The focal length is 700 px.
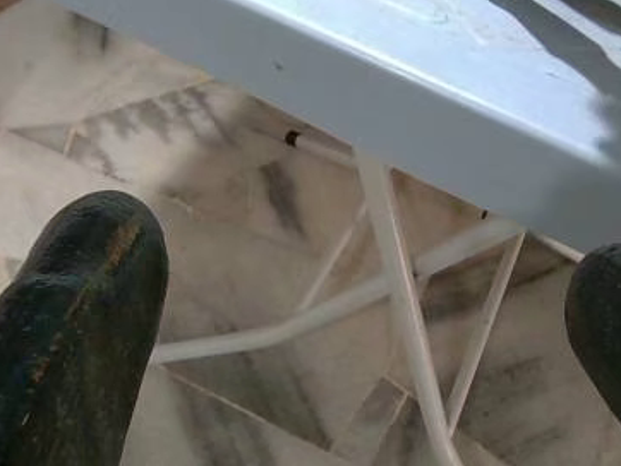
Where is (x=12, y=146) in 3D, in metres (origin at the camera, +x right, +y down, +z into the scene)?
(-0.454, -0.133, 1.074)

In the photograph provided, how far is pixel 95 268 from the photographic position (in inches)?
3.15

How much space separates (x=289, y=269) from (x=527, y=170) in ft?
2.590

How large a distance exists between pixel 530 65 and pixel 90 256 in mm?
196

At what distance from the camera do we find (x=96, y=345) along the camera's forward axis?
0.245ft

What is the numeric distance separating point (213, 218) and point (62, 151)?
26.2 cm

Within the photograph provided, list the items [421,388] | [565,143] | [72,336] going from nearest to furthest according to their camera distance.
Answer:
[72,336] → [565,143] → [421,388]

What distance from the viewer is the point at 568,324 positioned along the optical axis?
0.345ft

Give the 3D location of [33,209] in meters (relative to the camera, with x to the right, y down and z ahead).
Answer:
(-0.397, -0.034, 1.011)

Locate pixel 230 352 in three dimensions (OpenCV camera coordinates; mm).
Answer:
(-98, 145, 863)

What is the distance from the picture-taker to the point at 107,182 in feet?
3.468

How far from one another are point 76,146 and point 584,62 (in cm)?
96.7

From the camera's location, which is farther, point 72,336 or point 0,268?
point 0,268

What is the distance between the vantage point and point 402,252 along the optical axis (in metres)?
0.600

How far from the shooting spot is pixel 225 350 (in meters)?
0.863

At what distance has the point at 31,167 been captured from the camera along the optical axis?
1.056m

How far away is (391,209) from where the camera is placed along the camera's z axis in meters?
0.551

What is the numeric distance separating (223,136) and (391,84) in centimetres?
93.5

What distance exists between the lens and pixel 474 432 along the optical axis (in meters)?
0.917

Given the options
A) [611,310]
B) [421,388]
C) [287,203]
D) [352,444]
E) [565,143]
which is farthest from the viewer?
[287,203]

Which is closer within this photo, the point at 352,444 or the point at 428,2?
the point at 428,2

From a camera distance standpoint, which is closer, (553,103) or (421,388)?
(553,103)
